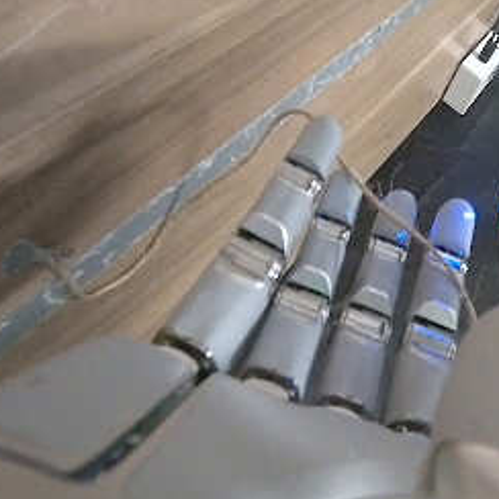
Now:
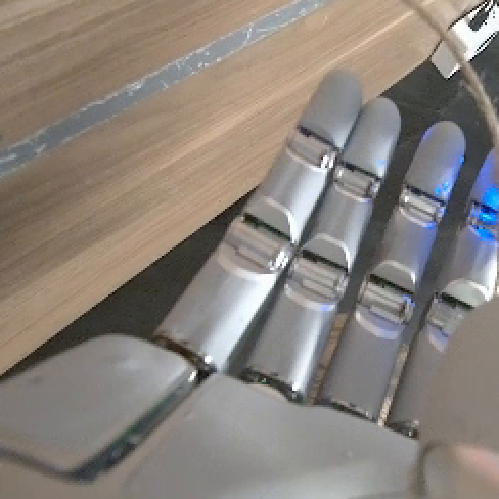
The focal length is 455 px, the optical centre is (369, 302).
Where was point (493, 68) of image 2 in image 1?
out of view
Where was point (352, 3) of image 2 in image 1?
[395, 44]
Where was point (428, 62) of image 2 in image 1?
[441, 102]
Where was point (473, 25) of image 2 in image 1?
[482, 58]
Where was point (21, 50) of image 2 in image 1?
[94, 134]
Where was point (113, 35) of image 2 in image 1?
[189, 104]
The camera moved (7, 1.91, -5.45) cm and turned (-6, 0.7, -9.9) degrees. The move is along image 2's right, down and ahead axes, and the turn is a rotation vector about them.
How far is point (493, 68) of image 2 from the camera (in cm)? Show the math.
Same point in image 1: out of view, so can't triangulate
Estimated depth ≈ 86.1 cm
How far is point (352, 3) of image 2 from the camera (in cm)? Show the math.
Same point in image 1: (395, 44)
Lens distortion: small, but non-square pixels can throw off triangulation
Estimated depth ≈ 41.4 cm
